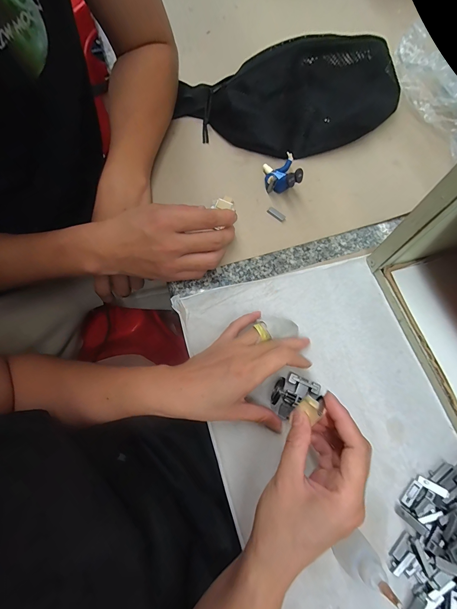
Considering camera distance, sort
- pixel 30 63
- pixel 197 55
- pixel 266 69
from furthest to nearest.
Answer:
pixel 197 55, pixel 266 69, pixel 30 63

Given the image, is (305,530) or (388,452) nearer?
(305,530)

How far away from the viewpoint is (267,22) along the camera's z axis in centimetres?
50.5

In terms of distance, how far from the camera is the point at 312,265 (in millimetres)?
331

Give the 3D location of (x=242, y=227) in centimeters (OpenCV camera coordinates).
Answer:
(1.7, -9.6, 34.9)

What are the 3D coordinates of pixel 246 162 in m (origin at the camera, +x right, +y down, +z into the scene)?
(0.025, -0.196, 0.384)

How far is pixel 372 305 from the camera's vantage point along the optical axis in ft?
1.04

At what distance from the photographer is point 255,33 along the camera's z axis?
0.50m

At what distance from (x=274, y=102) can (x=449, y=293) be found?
31.6 centimetres

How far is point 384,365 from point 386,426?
6.0cm

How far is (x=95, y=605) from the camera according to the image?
16.9cm

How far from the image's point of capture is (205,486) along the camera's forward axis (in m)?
0.32

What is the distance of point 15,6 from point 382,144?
42.3cm

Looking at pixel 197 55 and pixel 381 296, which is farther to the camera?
pixel 197 55

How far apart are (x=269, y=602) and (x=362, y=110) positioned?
52.8 cm

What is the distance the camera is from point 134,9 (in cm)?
30.7

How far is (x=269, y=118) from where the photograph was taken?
36.8 centimetres

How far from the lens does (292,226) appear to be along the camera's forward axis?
1.146 ft

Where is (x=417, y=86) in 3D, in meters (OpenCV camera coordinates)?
(0.267, -0.308, 0.395)

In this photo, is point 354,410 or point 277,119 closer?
point 354,410

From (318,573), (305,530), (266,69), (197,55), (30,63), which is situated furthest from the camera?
(197,55)

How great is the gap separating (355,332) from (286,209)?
0.17m

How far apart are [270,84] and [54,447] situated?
17.83 inches
